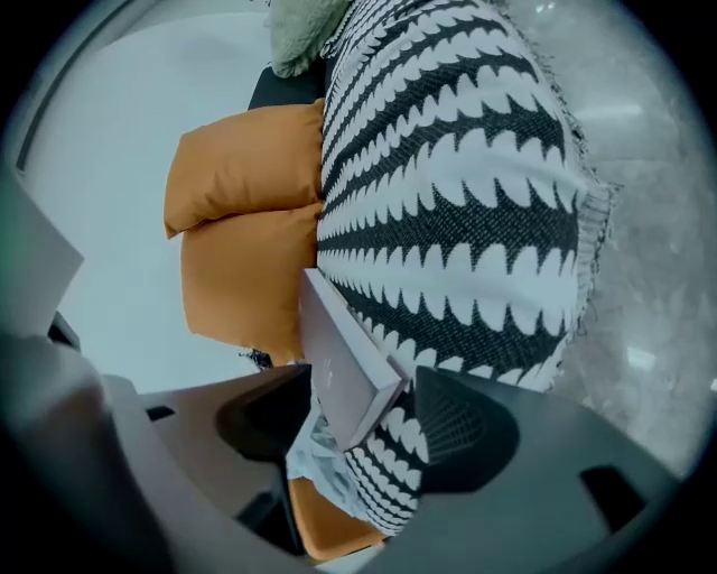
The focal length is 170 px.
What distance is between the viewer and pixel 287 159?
0.297m

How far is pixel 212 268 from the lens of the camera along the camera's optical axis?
0.364m

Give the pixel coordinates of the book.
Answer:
(343, 364)

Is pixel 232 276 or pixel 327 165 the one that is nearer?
pixel 327 165

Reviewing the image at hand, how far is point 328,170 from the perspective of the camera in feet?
0.878

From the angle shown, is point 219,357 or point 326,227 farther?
point 219,357

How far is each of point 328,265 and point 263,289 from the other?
18.5 cm

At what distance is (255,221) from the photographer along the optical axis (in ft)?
1.107

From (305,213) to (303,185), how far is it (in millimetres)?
61

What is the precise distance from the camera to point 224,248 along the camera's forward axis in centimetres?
35.2

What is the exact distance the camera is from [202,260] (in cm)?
36.9

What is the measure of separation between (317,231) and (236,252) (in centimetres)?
20.9

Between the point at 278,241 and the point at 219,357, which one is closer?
the point at 278,241

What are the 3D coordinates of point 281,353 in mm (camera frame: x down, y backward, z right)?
(169, -353, -178)

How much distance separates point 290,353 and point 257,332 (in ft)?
0.310

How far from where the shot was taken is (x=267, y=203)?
0.328m

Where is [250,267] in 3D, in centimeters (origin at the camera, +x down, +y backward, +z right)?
(-3.0, -34.4, -24.5)

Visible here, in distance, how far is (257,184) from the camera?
30.4cm
